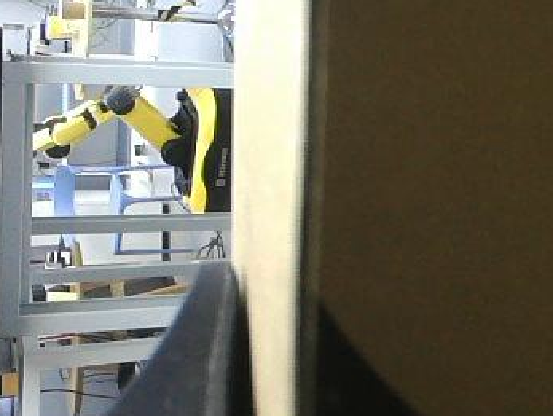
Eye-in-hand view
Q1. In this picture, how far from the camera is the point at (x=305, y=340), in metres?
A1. 0.085 metres from the camera.

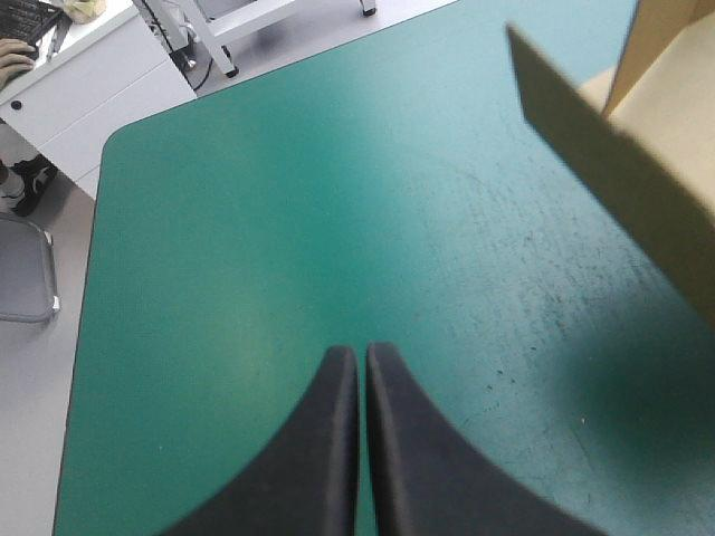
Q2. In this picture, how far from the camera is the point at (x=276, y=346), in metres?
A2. 0.460 metres from the camera.

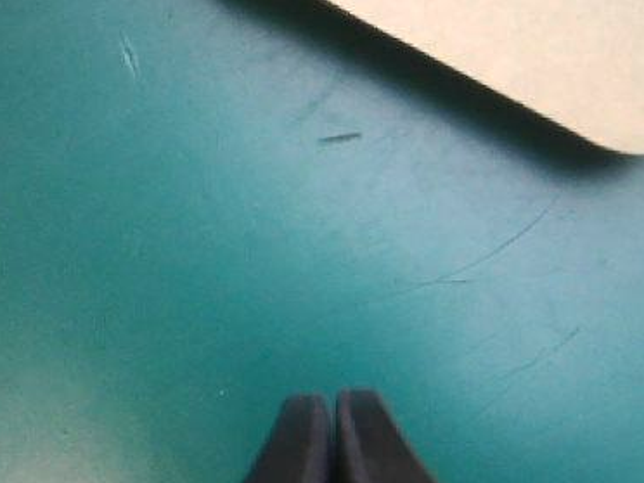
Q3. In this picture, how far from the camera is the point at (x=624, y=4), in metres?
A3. 0.183 metres from the camera.

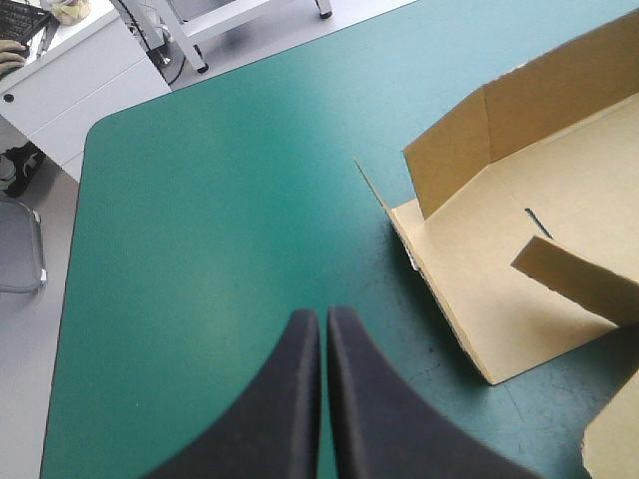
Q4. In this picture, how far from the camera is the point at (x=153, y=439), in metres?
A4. 0.421 metres from the camera.

